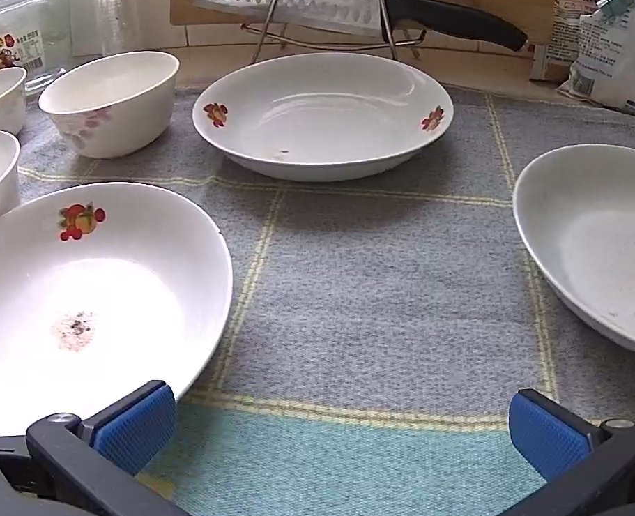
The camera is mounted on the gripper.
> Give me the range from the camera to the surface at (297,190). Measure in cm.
33.0 centimetres
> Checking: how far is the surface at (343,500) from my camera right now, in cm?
18.2 centimetres
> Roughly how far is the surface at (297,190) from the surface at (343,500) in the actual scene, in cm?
20.1 centimetres
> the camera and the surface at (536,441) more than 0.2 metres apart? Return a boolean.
false
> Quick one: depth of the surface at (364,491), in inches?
7.3 inches
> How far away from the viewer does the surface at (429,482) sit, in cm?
18.6 centimetres
